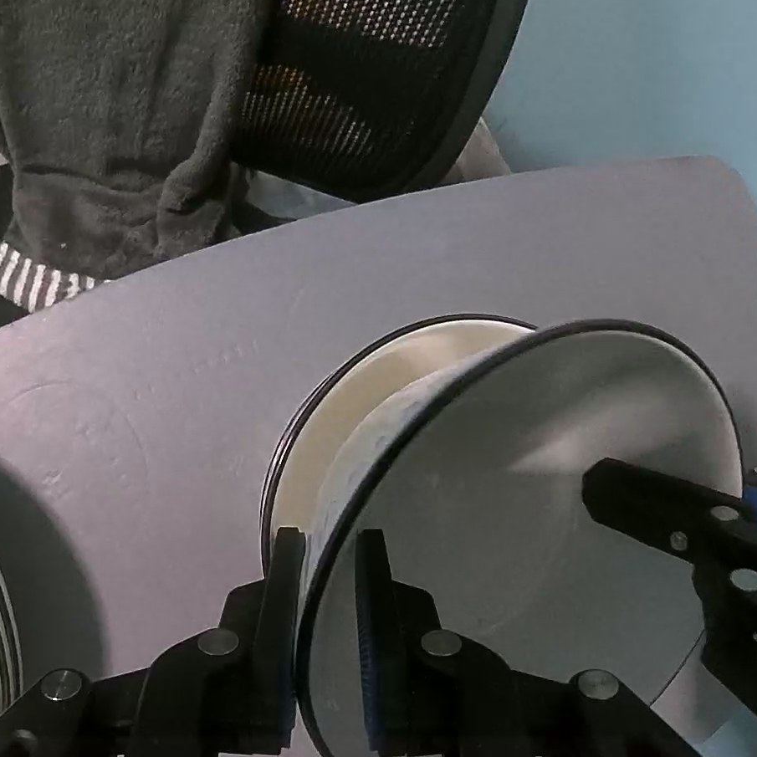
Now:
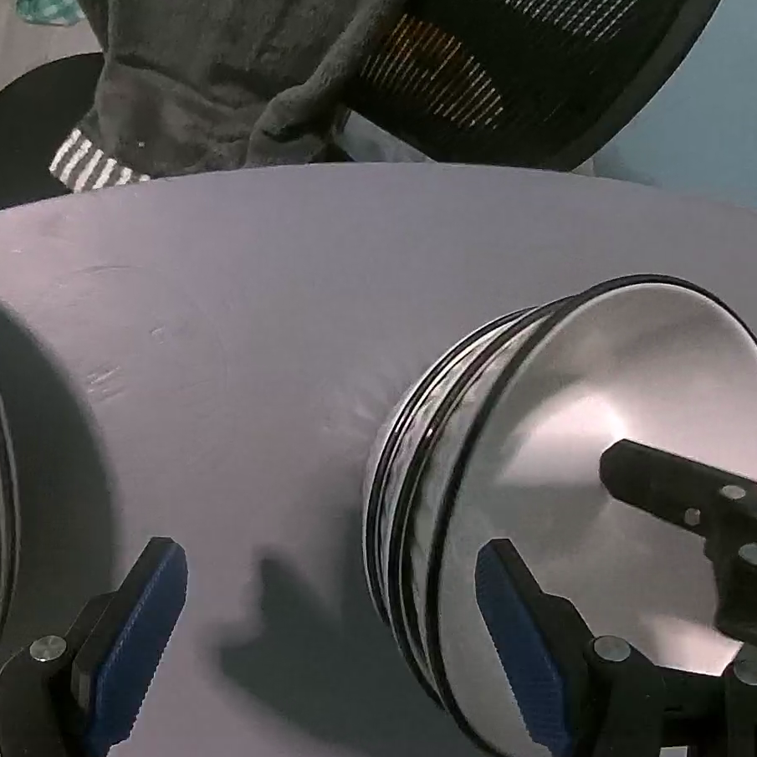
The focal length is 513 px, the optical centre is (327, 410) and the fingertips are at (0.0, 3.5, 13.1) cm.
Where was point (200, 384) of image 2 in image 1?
[131, 469]
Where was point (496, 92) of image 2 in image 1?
[360, 116]
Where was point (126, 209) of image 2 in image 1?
[42, 332]
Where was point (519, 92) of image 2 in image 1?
[379, 112]
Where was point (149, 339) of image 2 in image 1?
[82, 440]
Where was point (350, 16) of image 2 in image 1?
[211, 88]
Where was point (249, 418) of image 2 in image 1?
[178, 489]
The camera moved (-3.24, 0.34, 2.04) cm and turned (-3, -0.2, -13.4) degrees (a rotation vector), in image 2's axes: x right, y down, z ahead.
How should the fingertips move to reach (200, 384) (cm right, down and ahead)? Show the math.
Same point in image 1: (131, 469)
Lens distortion: too large to triangulate
Depth by eye ≈ 15.6 cm
Right of the camera = (x − centre x) × depth ÷ focal length = (200 − 327) × 15.6 ÷ 513 = -3.9 cm
Down from the camera = (y − centre y) × depth ÷ focal length = (384 − 410) × 15.6 ÷ 513 = -0.8 cm
From the fingertips = (right, down, depth) − fingertips = (-3.9, -0.8, 15.6) − (0.0, 3.5, 13.1) = (-3.9, -4.3, 2.5) cm
Between the fingers? no
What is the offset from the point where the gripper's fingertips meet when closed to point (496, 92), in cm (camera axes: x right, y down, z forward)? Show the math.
Same point in image 1: (360, 116)
Lens distortion: too large to triangulate
Depth by eye ≈ 23.3 cm
Right of the camera ≈ 9.4 cm
Down from the camera ≈ -17.6 cm
From the fingertips = (right, down, depth) − fingertips = (9.4, -17.6, 23.3) − (0.0, 3.5, 13.1) = (9.4, -21.1, 10.2) cm
Between the fingers? no
